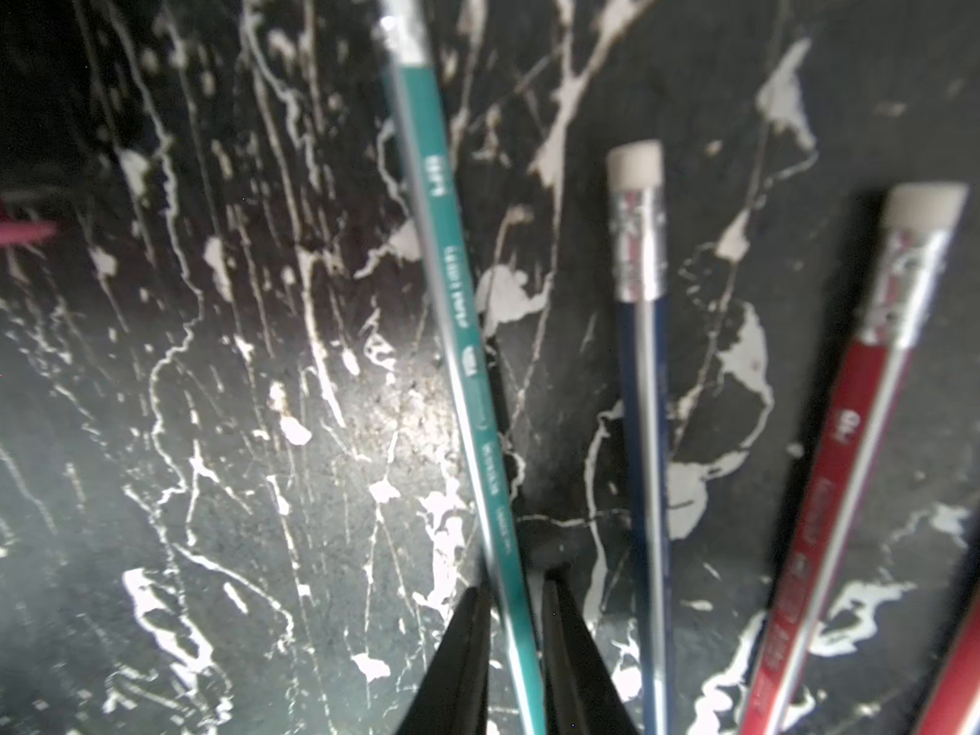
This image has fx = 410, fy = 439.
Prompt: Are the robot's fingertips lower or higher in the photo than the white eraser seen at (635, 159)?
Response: lower

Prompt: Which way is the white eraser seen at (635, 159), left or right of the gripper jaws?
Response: right

